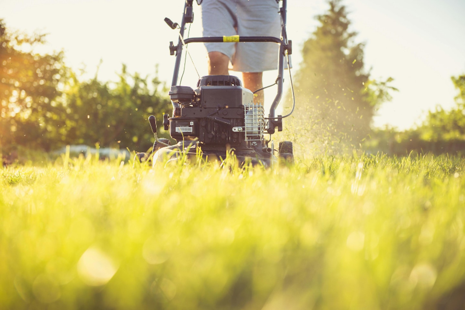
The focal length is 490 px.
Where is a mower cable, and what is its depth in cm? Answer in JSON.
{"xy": [290, 79], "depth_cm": 191.9}
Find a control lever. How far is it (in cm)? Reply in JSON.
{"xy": [154, 129], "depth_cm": 185.1}
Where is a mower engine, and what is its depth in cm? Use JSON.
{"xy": [217, 115], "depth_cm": 168.4}
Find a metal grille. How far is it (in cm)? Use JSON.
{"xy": [254, 122], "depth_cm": 167.1}
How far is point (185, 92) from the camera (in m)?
1.646
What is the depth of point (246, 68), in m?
2.186
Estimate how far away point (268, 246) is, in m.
0.877
